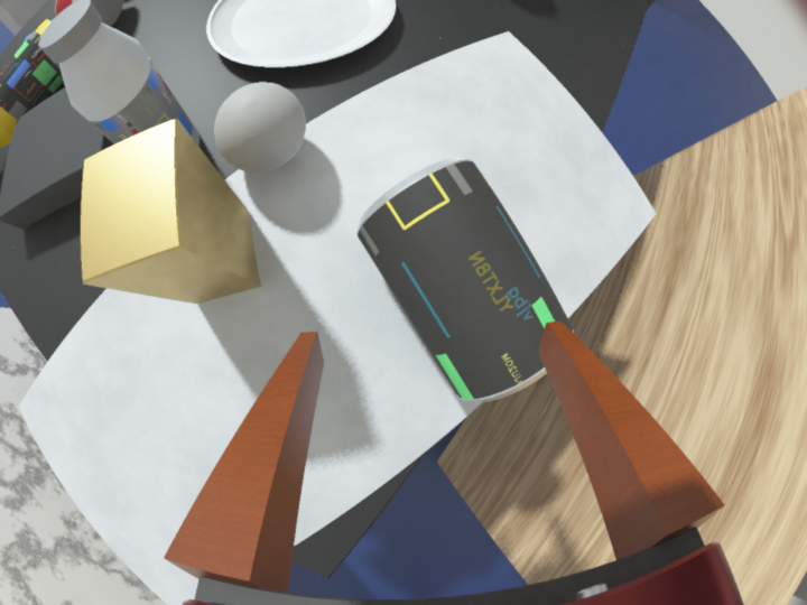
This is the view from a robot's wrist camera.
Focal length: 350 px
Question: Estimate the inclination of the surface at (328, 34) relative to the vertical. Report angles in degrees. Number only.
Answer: 90

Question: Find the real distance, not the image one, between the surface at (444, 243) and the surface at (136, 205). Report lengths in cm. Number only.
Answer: 12.1

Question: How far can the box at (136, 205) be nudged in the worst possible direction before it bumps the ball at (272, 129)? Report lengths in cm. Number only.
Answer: 1.7

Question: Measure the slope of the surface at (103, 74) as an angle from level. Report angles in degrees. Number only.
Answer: 69

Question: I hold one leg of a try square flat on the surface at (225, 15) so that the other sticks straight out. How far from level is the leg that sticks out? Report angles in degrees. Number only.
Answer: 63

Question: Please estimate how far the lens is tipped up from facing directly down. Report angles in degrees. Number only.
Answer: 10

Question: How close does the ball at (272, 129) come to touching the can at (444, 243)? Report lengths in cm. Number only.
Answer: 6.2

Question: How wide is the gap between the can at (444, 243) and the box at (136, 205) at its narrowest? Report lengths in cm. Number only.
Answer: 6.2

